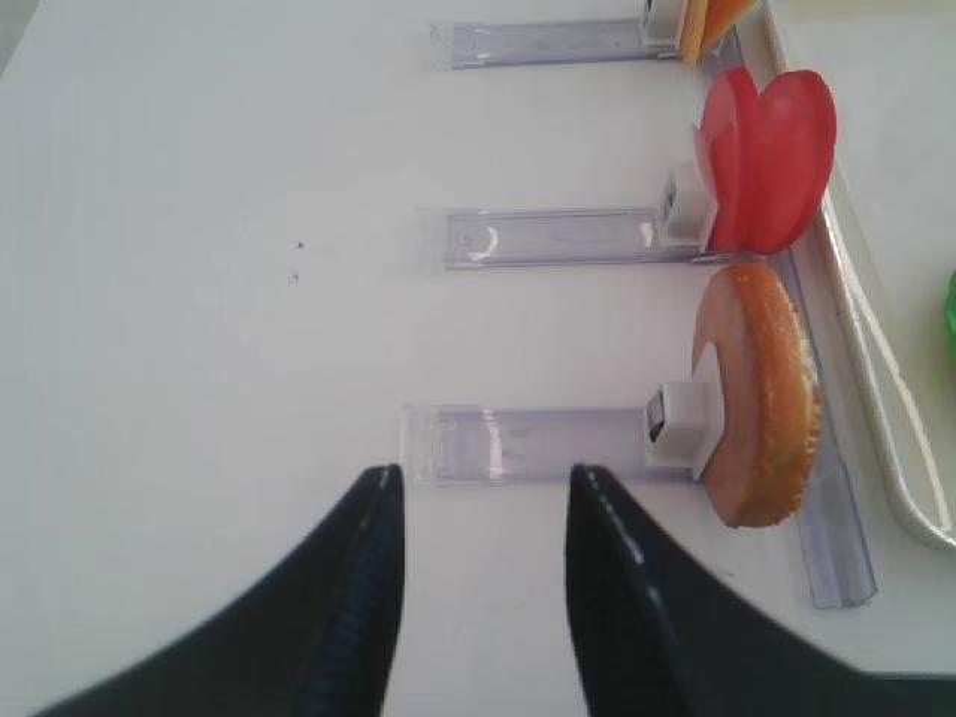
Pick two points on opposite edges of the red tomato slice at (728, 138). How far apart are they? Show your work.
True span ≈ 7.8 cm
Edges: (728, 70), (728, 250)
Span in the image = 250 - 70 = 180 px
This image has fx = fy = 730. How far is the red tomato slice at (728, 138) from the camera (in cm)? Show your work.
Distance = focal length × true span / span in the image = 730 × 7.8 / 180 = 31.6 cm
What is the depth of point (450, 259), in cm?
37.6
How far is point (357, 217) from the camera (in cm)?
39.4
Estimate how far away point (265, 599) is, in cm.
7.7
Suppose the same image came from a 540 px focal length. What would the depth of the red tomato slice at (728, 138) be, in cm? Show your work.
Distance = focal length × true span / span in the image = 540 × 7.8 / 180 = 23.4 cm
